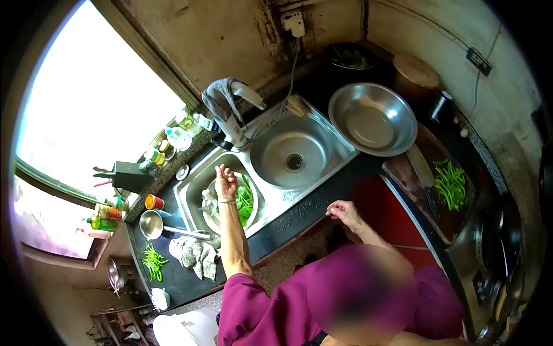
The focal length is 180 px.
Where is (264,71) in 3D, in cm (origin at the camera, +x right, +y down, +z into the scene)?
(-8.6, -48.3, 63.7)

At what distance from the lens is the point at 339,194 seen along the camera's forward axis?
60.1cm

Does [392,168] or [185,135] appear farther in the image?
[185,135]

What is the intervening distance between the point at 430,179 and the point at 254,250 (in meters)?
0.69

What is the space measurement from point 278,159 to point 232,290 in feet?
2.22

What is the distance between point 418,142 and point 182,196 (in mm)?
1051

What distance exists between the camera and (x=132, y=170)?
0.59 m

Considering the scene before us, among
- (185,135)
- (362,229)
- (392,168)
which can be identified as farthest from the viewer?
(185,135)

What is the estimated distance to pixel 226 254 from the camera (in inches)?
15.59

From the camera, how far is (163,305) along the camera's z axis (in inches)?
20.57

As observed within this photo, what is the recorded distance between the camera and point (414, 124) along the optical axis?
497 millimetres

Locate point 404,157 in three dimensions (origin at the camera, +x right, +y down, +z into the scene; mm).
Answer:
(432, -98, 527)

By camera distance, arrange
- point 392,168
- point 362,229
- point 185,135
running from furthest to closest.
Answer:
point 185,135 > point 392,168 > point 362,229

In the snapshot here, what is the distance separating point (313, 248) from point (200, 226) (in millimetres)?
909

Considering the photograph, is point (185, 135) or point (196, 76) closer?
point (196, 76)

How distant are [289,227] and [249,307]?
387 mm

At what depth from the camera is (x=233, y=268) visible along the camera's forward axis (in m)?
0.36

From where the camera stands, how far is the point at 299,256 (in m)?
1.31

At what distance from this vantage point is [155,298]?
0.54 meters

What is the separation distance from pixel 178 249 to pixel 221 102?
58.4 centimetres

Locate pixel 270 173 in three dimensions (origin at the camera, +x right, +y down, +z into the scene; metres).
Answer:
(-0.070, -0.054, 0.844)

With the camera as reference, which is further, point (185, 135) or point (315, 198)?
point (185, 135)

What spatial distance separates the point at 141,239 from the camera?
0.73m
